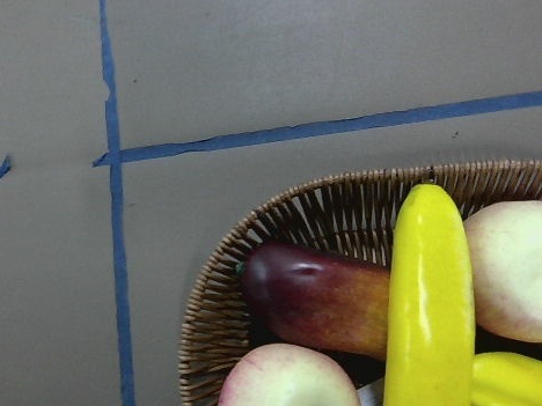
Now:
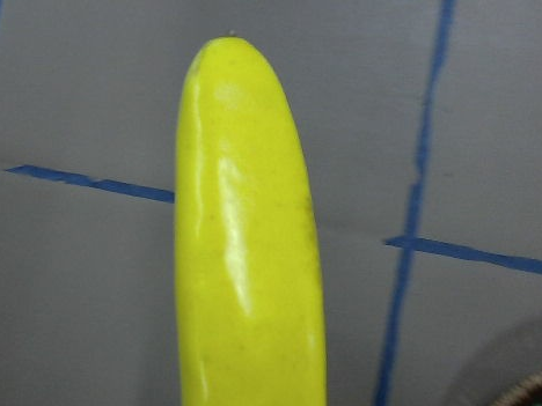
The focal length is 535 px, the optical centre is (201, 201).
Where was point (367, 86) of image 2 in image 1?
[44, 22]
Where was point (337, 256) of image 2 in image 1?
[51, 191]
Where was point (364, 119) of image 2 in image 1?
[48, 53]
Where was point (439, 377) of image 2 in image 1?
[173, 281]
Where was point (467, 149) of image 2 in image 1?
[146, 53]
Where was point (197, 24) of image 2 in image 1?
out of view
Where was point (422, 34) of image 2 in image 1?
out of view
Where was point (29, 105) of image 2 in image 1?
out of view
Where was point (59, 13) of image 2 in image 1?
out of view
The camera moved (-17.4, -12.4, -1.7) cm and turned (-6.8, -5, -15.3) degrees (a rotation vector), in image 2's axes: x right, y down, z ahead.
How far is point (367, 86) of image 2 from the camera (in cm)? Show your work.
Match in image 1: (44, 22)
Lens distortion: small
With the camera's turn undone = (44, 22) rotated by (6.8, 5, 15.3) degrees = (149, -78)
Shift in x = 149 − 367 = -218 px
Pixels from centre = 149 − 201 = -52 px
Depth = (focal length × move right − pixels from centre × move ahead) ÷ shift = (535 × (-17.4) − (-52) × (-1.7)) ÷ (-218) = (-9309 − 88.4) ÷ (-218) = -9397.4 ÷ (-218) = 43.1 cm
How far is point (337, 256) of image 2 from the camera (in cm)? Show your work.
Match in image 1: (51, 191)
Lens distortion: small
With the camera's turn undone = (51, 191) rotated by (6.8, 5, 15.3) degrees = (114, 96)
Shift in x = 114 − 337 = -223 px
Pixels from centre = 114 − 201 = -87 px
Depth = (focal length × move right − pixels from centre × move ahead) ÷ shift = (535 × (-17.4) − (-87) × (-1.7)) ÷ (-223) = (-9309 − 147.9) ÷ (-223) = -9456.9 ÷ (-223) = 42.4 cm
